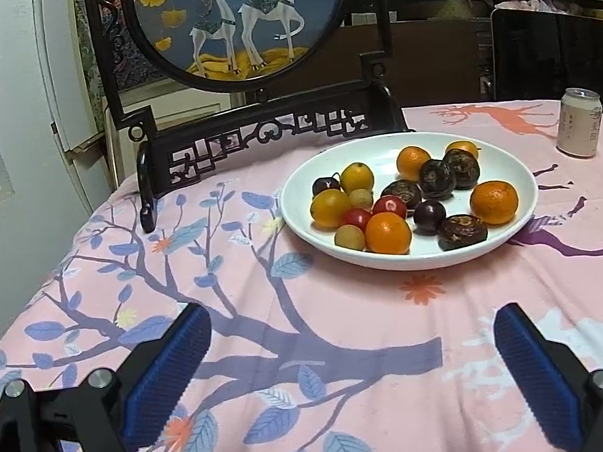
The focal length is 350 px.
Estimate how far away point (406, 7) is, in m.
1.106
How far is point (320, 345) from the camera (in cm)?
22.3
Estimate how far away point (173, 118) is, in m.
1.171
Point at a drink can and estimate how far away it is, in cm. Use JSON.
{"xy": [580, 106], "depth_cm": 38.9}
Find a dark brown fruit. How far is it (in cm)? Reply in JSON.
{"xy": [460, 230], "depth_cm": 27.0}
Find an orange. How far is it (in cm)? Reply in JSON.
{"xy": [495, 199], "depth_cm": 28.9}
